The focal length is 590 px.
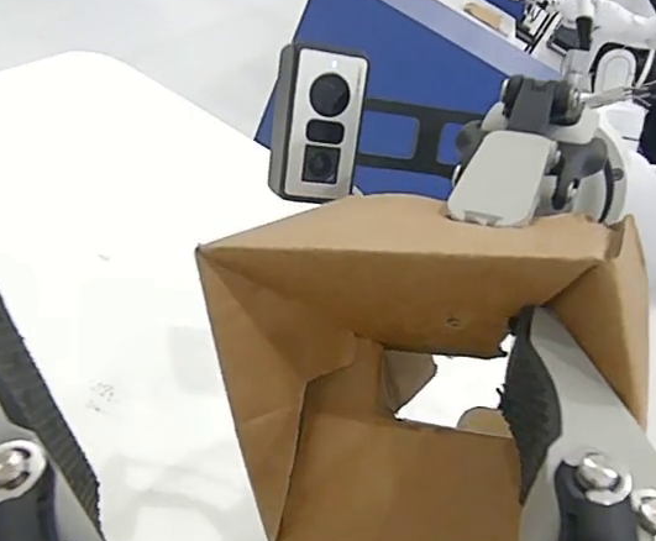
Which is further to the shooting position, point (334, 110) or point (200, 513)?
point (200, 513)

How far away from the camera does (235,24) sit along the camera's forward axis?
114.83 inches

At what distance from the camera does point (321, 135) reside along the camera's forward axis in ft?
0.86

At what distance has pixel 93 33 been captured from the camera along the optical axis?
7.353 feet

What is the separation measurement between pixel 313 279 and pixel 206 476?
0.876ft

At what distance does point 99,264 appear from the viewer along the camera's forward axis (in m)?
0.47

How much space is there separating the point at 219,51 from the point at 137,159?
219.8cm

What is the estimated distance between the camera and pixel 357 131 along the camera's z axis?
0.27 meters

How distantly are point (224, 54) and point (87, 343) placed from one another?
2.41 meters

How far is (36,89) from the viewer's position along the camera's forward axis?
604mm

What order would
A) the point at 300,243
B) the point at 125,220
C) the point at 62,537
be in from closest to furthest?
the point at 62,537 < the point at 300,243 < the point at 125,220

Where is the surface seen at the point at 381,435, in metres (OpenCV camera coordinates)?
(0.016, 0.048, 0.170)

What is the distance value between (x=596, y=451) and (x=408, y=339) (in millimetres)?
82

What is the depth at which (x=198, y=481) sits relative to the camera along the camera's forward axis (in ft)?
1.20

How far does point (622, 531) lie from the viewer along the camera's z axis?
75mm

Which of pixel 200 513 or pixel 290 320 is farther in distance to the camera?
pixel 200 513

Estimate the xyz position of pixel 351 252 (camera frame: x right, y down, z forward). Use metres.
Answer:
(0.005, -0.004, 0.138)

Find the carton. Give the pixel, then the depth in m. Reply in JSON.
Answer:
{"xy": [414, 437], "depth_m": 0.167}
